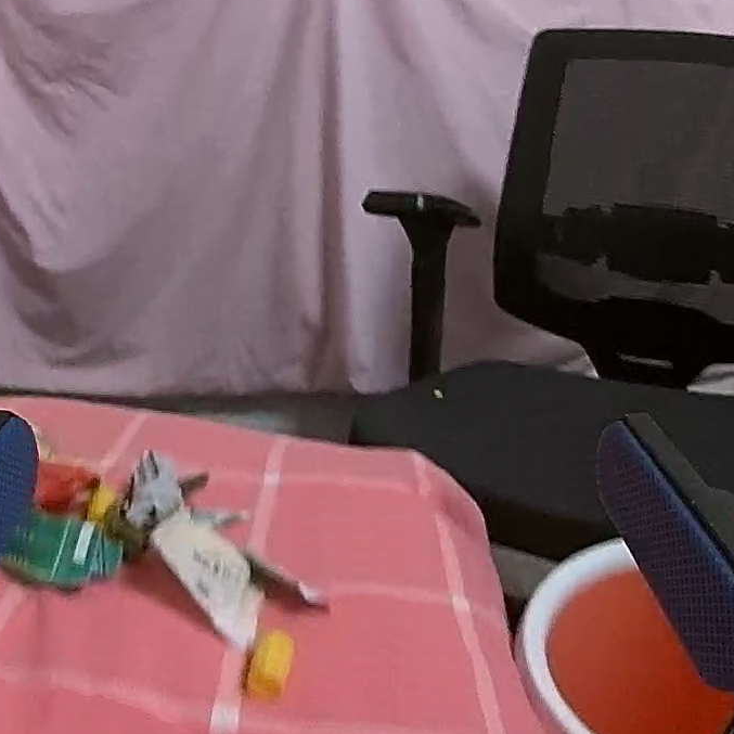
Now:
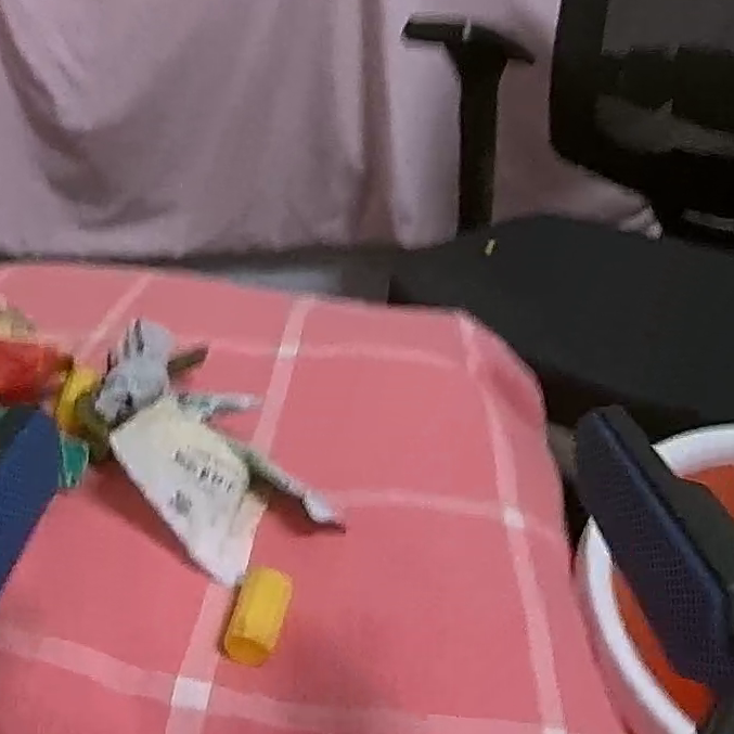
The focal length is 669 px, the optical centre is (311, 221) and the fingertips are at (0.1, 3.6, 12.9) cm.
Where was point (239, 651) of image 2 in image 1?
[259, 686]
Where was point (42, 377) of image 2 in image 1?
[74, 494]
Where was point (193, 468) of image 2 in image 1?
[208, 564]
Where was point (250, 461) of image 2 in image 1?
[250, 559]
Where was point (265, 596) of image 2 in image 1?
[275, 650]
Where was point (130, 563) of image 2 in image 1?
[167, 630]
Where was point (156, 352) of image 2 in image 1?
[169, 477]
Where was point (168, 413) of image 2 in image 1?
[184, 522]
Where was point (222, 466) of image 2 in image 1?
[230, 563]
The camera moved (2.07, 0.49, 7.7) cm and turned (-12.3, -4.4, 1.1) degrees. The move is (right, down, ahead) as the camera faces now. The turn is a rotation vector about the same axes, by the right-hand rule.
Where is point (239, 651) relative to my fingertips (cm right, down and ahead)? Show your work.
In image 1: (259, 686)
Lens distortion: too large to triangulate
Depth ≈ 15.8 cm
Right of the camera ≈ -2.0 cm
Down from the camera ≈ 12.0 cm
From the fingertips = (right, down, depth) - fingertips = (-2.0, 12.0, 15.8) - (0.1, 3.6, 12.9) = (-2.1, 8.4, 2.9) cm
Between the fingers? no
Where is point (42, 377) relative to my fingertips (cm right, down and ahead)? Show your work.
In image 1: (74, 494)
Lens distortion: large, but it has little effect on this depth
Corrected for the turn = (74, 494) rotated by (12.3, 4.4, -1.1) degrees = (146, 337)
Parallax in x = 146 - 42 = 104 px
Pixels from centre = 146 - 311 = -165 px
Depth = (focal length * move right - pixels from centre * move ahead) / parallax = (669 * 2.07 - (-165) * 7.7) / 104 = (1384.83 - (-1270.5)) / 104 = 2655.33 / 104 = 25.5 cm
Right of the camera ≈ -11.1 cm
Down from the camera ≈ 6.4 cm
From the fingertips = (right, down, depth) - fingertips = (-11.1, 6.4, 25.5) - (0.1, 3.6, 12.9) = (-11.2, 2.8, 12.6) cm
Between the fingers? no
